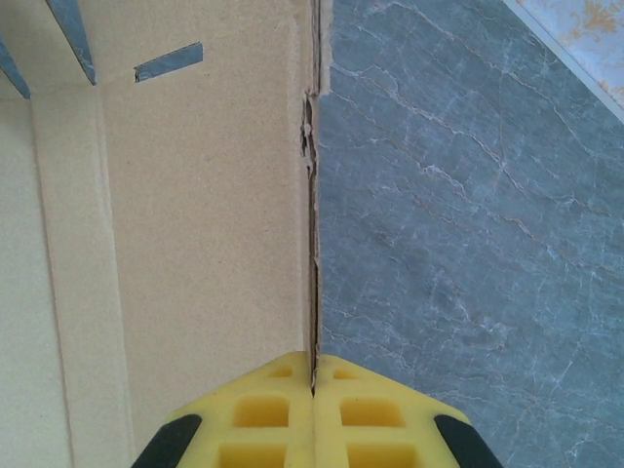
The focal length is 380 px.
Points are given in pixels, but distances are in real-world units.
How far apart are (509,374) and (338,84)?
0.274 metres

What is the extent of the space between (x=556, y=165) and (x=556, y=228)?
5.4 centimetres

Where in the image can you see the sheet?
[214,195]

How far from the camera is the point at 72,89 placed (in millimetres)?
214

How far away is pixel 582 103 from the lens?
1.077 ft

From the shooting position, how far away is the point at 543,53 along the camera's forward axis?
12.80 inches

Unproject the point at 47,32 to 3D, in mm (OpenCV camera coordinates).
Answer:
(-142, -105, 199)

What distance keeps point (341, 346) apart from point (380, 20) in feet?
0.861

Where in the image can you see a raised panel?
(195, 215)

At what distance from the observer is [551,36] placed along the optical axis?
13.02 inches

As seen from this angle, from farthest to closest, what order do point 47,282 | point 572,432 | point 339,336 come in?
point 572,432 → point 339,336 → point 47,282

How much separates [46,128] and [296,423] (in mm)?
245

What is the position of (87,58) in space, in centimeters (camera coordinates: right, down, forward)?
(-12.4, -9.3, 20.4)

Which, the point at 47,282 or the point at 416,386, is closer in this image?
the point at 47,282

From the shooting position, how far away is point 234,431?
6.0 centimetres

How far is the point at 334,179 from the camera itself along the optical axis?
29.8 centimetres

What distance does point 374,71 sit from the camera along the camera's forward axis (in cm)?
30.5

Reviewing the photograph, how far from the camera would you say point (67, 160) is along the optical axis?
22.4 centimetres
